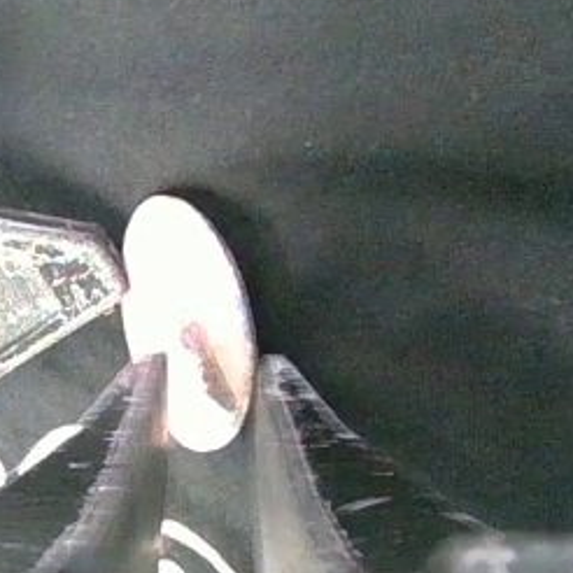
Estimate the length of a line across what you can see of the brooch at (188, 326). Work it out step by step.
True span ≈ 4.3 cm
Edges: (164, 194), (211, 450)
Span in the image = √((211 - 164)² + (450 - 194)²) = 260 px
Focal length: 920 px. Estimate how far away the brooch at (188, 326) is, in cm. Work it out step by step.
Distance from the camera = focal length · true span / span in the image = 920 · 4.3 / 260 = 15.2 cm
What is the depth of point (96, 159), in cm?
15.8
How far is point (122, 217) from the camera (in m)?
0.157
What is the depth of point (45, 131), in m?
0.168
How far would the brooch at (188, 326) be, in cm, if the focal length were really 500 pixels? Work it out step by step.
Distance from the camera = focal length · true span / span in the image = 500 · 4.3 / 260 = 8.3 cm
